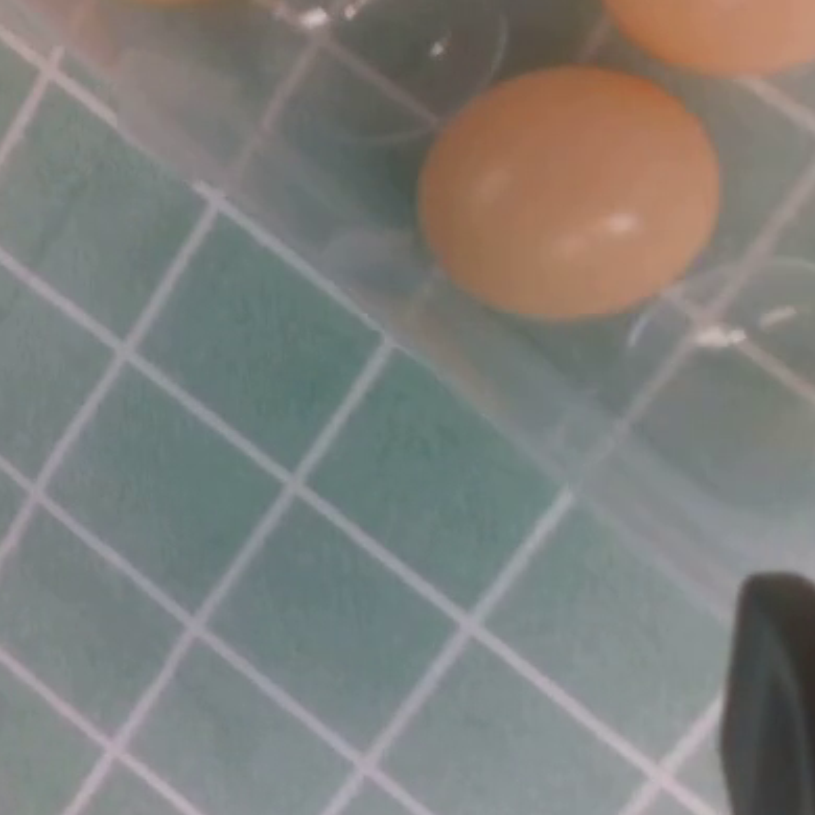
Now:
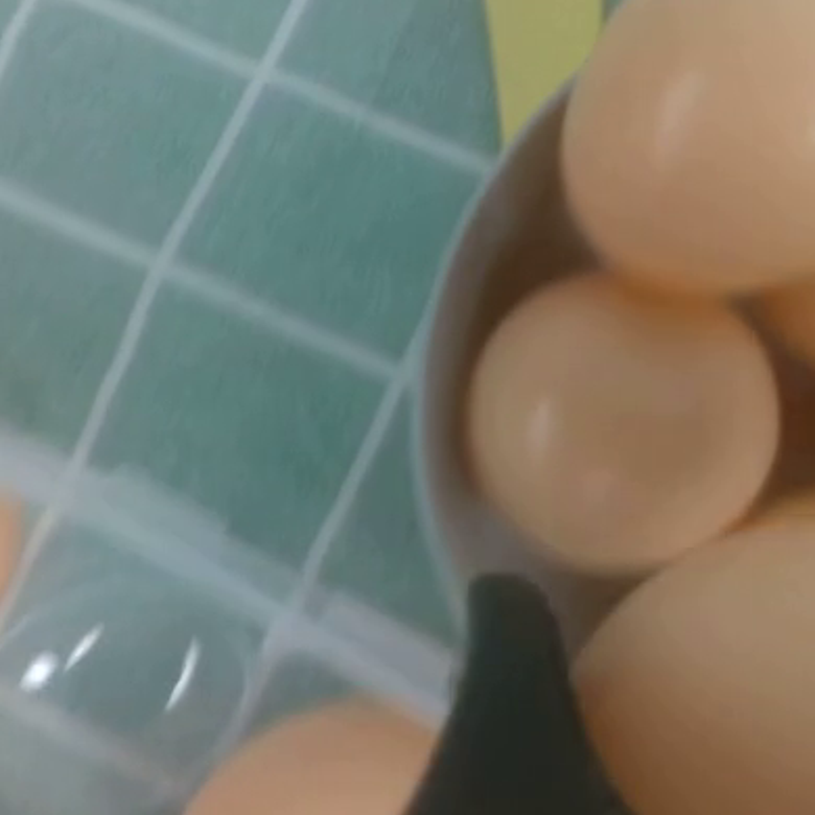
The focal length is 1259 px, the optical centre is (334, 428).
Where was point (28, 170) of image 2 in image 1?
out of view
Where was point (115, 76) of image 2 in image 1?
out of view
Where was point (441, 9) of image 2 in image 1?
out of view
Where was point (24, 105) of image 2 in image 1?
out of view
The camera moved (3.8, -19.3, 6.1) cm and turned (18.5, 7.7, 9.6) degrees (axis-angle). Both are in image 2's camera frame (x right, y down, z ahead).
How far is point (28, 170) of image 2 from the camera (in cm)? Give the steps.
Match in image 1: out of view, so can't triangulate
Estimated depth: about 22.4 cm
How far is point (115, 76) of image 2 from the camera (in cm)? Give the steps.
Match in image 1: out of view, so can't triangulate
Estimated depth: about 22.3 cm
